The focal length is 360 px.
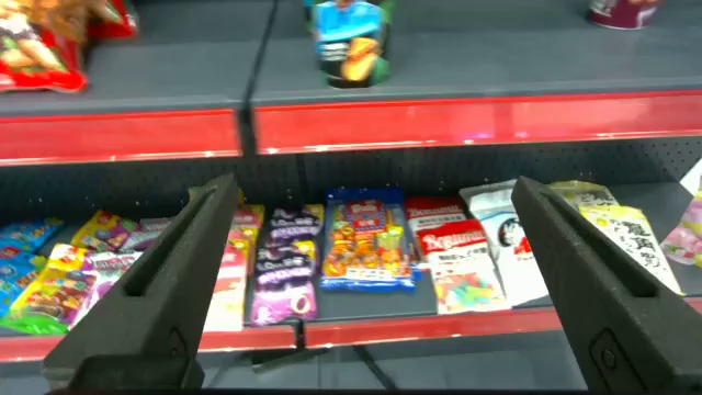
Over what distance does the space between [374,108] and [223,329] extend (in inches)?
18.51

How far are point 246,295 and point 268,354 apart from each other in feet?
1.30

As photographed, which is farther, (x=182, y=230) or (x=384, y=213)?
(x=384, y=213)

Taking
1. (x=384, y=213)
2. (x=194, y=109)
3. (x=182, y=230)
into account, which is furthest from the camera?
(x=384, y=213)

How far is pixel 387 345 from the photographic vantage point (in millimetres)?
964

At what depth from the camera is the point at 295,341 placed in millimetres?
606

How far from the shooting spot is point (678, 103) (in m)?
0.31

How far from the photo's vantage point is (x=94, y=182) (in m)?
0.75

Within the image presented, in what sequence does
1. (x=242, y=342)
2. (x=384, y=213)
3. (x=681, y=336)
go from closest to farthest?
(x=681, y=336), (x=242, y=342), (x=384, y=213)

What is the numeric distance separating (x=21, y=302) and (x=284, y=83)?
2.273ft

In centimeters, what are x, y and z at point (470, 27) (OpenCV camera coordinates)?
(14.1, -20.7, 41.9)

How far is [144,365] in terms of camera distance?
0.06 meters

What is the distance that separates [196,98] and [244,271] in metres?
0.39

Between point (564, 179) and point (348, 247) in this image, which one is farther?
point (564, 179)

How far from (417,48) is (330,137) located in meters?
0.15

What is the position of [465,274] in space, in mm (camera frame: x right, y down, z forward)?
(203, 124, 630)

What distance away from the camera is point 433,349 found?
0.96 meters

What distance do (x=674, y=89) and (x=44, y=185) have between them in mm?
1030

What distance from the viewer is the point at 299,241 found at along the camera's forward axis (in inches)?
27.19

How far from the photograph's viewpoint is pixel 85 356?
0.06 m

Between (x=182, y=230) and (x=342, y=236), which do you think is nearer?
(x=182, y=230)

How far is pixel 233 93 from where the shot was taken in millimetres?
315

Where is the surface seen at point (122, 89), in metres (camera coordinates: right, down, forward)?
(-0.212, -0.107, 0.331)
